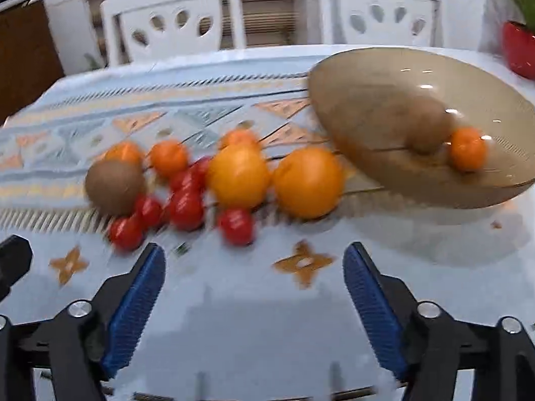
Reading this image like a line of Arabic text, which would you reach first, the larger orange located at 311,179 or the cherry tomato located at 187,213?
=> the larger orange
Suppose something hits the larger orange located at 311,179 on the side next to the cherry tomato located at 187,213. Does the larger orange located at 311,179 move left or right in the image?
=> right
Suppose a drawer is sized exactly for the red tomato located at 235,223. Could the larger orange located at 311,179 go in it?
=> no
